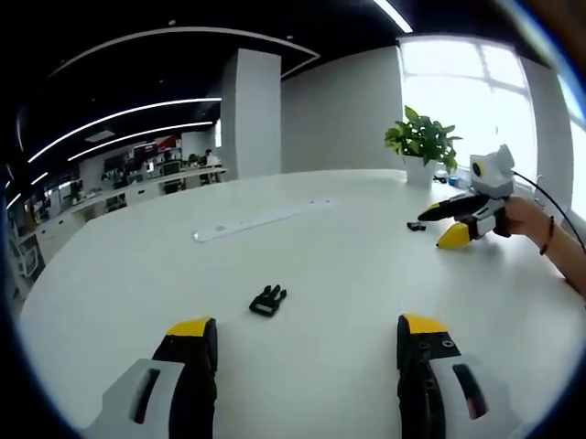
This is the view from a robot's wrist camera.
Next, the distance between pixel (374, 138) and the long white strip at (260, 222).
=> approximately 2288 mm
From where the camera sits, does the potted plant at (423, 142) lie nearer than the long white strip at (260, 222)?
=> no
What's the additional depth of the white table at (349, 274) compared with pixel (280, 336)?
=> approximately 58 mm
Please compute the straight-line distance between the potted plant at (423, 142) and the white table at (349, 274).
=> approximately 724 mm
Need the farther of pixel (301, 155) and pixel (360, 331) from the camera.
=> pixel (301, 155)
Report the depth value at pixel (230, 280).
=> approximately 156 mm
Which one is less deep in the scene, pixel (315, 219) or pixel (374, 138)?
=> pixel (315, 219)
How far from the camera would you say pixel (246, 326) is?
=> approximately 110 mm
